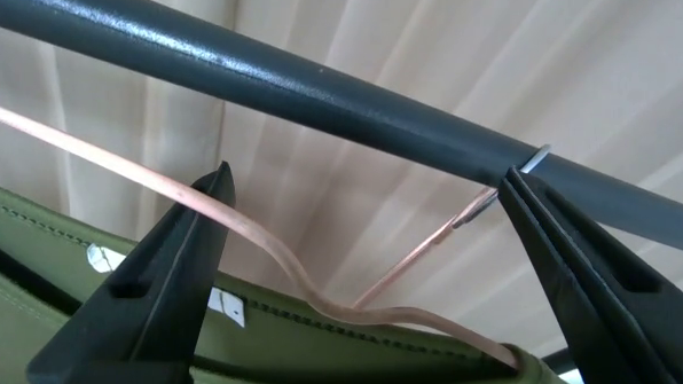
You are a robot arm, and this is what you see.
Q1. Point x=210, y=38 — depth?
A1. 5.3 in

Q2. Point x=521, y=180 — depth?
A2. 5.4 in

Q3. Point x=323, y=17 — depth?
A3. 18.2 in

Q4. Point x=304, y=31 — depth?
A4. 18.7 in

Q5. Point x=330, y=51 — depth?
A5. 19.6 in

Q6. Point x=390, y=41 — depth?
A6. 19.2 in

